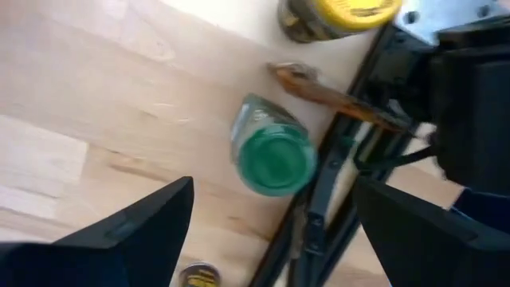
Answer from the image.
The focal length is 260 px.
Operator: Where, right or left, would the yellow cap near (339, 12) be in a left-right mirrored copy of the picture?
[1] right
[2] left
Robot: 2
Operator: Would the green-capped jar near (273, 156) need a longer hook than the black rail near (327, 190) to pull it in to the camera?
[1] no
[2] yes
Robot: 1
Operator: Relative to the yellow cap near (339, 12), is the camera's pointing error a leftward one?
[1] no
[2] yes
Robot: 2
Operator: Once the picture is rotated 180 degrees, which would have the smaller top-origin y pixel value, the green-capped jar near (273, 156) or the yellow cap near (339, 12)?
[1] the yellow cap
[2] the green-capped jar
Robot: 2
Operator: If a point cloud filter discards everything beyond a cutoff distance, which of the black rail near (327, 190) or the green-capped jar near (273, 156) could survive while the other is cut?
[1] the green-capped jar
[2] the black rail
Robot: 1
